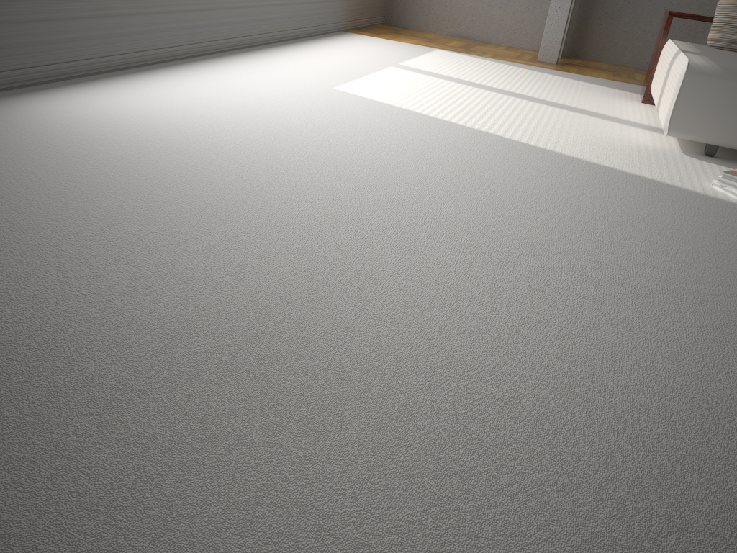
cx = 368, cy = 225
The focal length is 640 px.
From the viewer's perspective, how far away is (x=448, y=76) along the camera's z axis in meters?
5.10

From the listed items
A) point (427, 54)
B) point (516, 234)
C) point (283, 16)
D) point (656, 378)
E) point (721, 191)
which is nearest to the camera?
point (656, 378)

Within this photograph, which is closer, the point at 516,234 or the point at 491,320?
the point at 491,320

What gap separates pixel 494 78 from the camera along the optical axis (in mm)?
5325

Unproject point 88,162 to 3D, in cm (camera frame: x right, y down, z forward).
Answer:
(-104, -23, 236)

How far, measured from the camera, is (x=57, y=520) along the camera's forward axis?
98cm

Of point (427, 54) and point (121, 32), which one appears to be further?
point (427, 54)

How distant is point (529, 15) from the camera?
7.45 m

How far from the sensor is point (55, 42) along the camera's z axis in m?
3.29

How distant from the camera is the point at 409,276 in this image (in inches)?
73.2

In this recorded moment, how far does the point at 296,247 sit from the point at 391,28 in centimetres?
632

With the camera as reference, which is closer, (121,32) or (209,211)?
(209,211)

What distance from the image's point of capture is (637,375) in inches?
60.8

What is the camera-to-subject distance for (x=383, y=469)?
1157mm

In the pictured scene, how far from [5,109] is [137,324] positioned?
1.88 metres

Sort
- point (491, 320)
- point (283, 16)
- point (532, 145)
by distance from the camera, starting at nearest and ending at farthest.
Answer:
point (491, 320) → point (532, 145) → point (283, 16)

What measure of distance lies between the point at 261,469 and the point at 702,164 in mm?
3272

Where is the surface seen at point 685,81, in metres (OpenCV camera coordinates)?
(1.78, -0.81, 3.57)

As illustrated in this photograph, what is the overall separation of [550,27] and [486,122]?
129 inches

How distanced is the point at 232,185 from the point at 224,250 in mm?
536

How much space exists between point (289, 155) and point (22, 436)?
1.78m

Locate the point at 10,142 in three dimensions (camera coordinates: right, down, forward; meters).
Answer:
(-1.38, -0.32, 2.45)

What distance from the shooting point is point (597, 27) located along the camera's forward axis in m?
7.25
